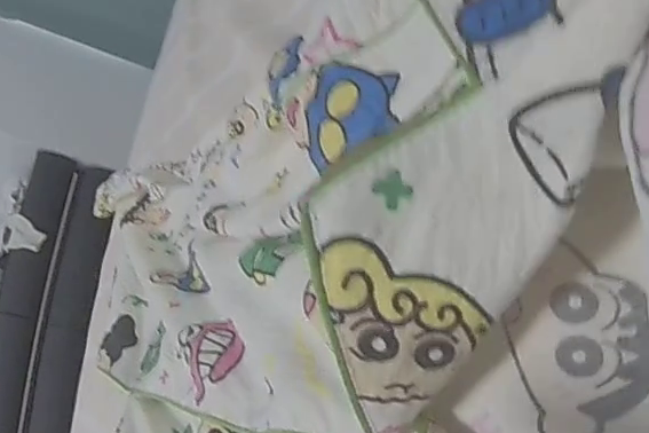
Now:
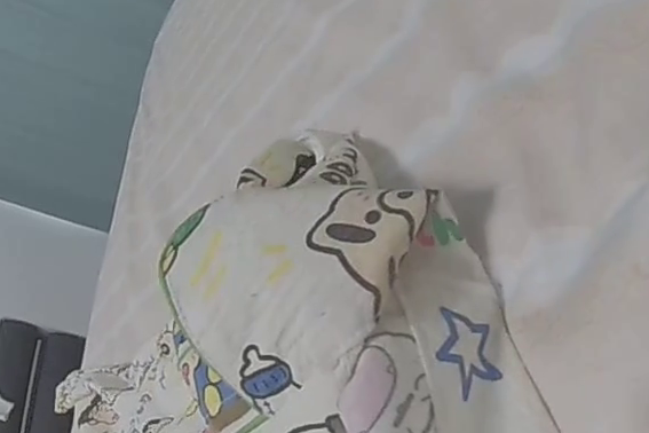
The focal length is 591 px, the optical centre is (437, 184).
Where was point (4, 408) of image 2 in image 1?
[36, 238]
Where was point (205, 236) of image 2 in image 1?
out of view
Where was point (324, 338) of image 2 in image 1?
out of view
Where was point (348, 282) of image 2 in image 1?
out of view
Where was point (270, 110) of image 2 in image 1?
out of view
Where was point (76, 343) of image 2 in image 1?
[114, 178]
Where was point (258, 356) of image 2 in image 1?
out of view
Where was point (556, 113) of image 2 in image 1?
out of view
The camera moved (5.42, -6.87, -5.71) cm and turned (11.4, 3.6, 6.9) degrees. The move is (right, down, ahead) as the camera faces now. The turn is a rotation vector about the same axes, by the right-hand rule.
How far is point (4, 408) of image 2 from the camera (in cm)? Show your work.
Match in image 1: (36, 238)
Lens distortion: too large to triangulate
Estimated depth ≈ 168.2 cm
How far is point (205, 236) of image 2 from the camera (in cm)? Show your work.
Match in image 1: out of view, so can't triangulate
Estimated depth ≈ 17.4 cm
